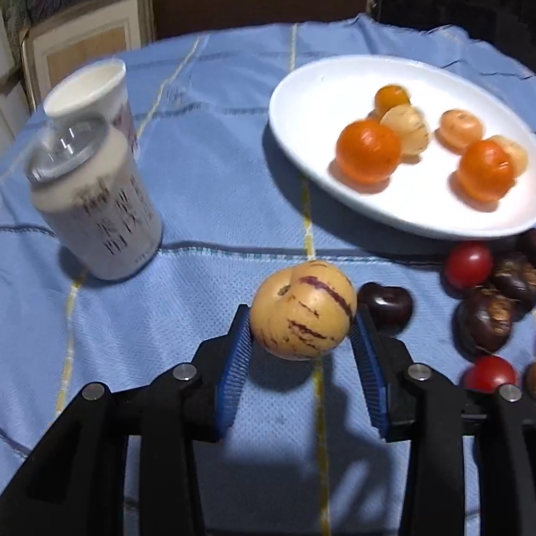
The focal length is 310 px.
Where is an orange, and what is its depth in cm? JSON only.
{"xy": [368, 149], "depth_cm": 18.8}
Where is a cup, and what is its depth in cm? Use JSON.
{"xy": [104, 76], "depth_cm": 18.8}
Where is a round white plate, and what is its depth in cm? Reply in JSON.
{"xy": [326, 94], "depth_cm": 28.6}
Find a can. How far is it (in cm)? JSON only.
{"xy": [87, 190], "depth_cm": 12.0}
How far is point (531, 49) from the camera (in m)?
1.131
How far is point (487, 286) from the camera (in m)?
0.162
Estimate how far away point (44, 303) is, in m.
0.157
